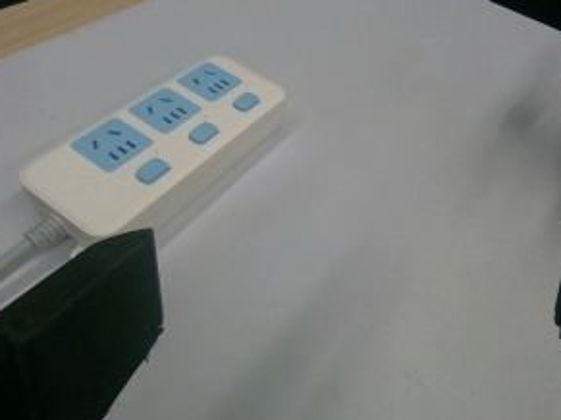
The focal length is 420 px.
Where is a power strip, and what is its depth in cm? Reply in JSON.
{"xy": [155, 143], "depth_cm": 25.2}
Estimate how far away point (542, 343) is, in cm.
25.0
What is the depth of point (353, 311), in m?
0.243
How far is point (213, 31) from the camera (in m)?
0.379
